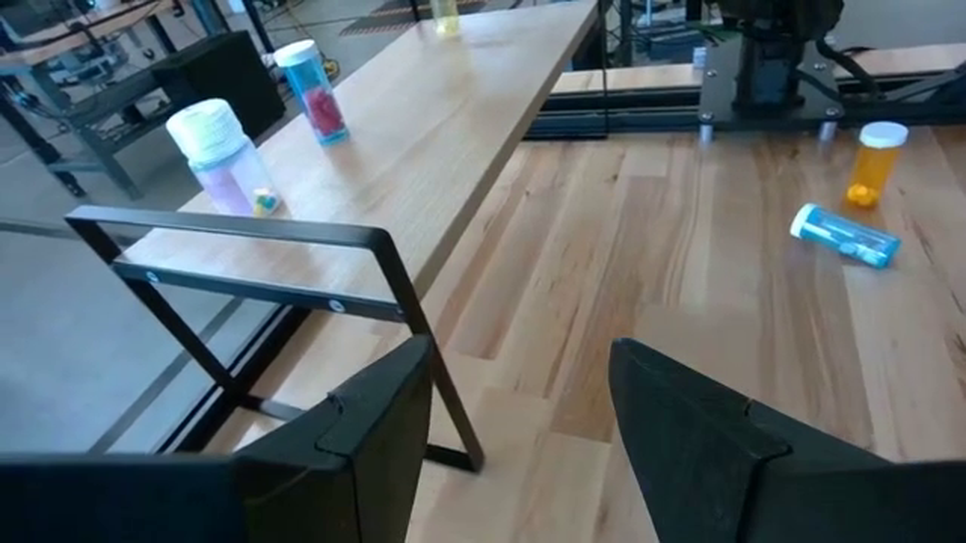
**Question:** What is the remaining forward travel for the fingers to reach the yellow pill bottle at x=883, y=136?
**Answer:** 26.6 centimeters.

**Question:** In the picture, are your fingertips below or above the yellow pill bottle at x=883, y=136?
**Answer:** Below.

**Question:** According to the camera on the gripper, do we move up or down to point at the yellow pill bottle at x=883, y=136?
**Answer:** Up.

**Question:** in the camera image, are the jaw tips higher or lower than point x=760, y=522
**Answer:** Higher.

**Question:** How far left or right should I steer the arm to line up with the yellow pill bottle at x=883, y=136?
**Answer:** Right by 27.5 centimeters.

